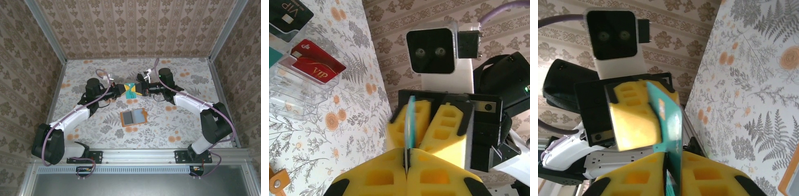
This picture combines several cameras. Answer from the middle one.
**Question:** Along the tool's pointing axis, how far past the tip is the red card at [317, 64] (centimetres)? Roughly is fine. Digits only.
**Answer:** 20

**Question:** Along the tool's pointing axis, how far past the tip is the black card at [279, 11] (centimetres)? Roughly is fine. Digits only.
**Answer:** 17

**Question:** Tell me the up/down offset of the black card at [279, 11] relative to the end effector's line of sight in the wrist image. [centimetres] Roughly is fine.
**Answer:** 6 up

